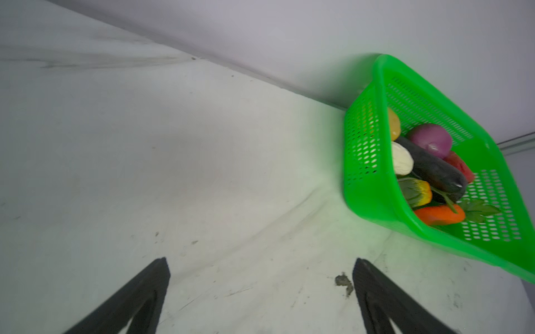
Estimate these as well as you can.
1. If only the left half of the picture were blacked out, would the green basket at (424,107) be mostly blacked out too?
a) yes
b) no
b
2. Turning the picture 90 degrees anticlockwise into portrait, which half would hold the green basket at (424,107), the top or bottom?
a) top
b) bottom
a
3. Panning which way, right or left, would be a mistake if you want the carrot at (439,215) centred in the shot?
a) left
b) right
a
4. If the carrot at (439,215) is the target, is a rightward correction in the camera view the wrong move?
a) yes
b) no
b
